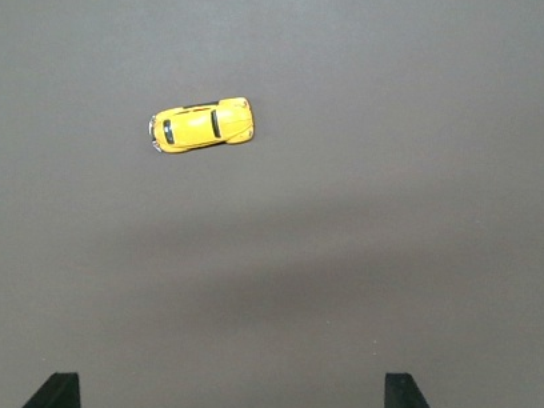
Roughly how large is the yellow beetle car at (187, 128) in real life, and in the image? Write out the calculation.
True size ≈ 11.1 cm
Edges: (150, 134), (252, 118)
Size in pixels = √((252 - 150)² + (134 - 118)²) = 103 px
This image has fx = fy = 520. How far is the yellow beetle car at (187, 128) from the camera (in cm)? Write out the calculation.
Depth = focal length · true size / size in pixels = 520 · 11.1 / 103 = 56.0 cm
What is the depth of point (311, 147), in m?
0.572
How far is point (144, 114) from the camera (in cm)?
56.3
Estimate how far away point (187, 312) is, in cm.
60.2
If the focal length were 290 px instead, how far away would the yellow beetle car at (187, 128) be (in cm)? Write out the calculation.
Depth = focal length · true size / size in pixels = 290 · 11.1 / 103 = 31.3 cm
